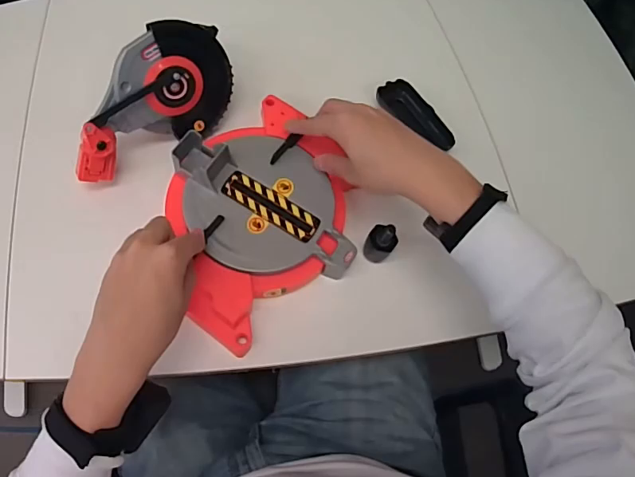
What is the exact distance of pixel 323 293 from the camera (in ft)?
1.67

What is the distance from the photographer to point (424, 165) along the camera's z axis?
0.40 m

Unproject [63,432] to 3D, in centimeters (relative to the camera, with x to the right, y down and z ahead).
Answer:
(-18.9, 15.4, 32.2)

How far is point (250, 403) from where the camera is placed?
596mm

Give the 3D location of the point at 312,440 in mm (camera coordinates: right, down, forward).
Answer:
(2, 234, 540)

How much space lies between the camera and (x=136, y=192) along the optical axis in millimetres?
522

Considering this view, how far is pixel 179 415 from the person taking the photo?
539mm

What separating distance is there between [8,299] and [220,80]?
13.63 inches

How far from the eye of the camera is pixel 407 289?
530 mm

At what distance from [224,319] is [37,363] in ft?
0.68

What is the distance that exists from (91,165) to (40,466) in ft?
1.03

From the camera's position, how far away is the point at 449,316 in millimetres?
541

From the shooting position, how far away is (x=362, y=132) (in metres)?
0.43

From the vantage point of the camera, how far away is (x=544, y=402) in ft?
1.17

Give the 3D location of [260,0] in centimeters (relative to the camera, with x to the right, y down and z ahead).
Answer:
(-7.0, -35.3, 66.9)
